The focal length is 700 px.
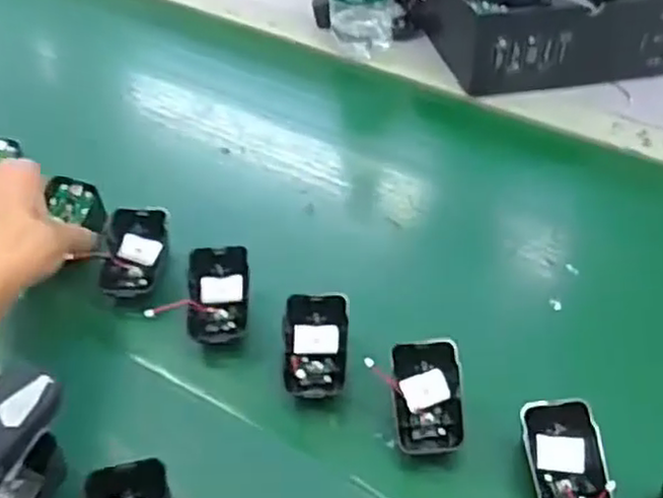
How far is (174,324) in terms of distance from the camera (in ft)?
1.699

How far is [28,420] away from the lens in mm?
366

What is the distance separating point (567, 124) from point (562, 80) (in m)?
0.048

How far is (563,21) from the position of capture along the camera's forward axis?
0.650m

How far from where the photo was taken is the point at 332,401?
1.534 feet

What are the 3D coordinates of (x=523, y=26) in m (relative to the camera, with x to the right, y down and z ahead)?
(0.185, -0.214, 0.650)

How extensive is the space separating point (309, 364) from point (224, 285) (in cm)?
8.9

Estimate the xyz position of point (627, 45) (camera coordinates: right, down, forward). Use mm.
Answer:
(302, -208, 680)

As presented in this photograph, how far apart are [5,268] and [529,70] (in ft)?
1.637

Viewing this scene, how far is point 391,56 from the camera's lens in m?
0.760

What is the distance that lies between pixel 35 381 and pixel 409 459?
219 mm

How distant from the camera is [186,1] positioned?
2.800 feet

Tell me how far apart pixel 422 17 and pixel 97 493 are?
0.582 meters

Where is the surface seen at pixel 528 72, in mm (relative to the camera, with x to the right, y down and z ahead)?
(199, -177, 679)

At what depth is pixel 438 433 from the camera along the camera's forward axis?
43.8 cm

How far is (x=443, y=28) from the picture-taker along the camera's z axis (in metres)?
0.731

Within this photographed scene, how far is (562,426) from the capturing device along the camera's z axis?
410mm

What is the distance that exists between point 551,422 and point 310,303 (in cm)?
17.4
